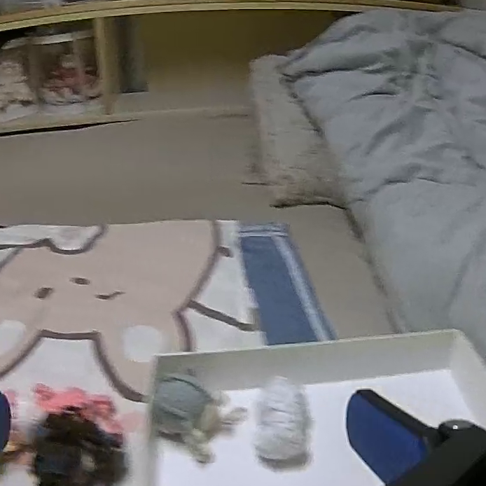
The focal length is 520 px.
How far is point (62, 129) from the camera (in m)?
1.253
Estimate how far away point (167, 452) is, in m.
0.443
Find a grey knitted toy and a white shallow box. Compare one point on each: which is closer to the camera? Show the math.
Grey knitted toy: pixel (189, 413), depth ≈ 43.1 cm
White shallow box: pixel (434, 375), depth ≈ 49.5 cm
Depths: 43.1 < 49.5
Closer: grey knitted toy
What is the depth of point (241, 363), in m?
0.491
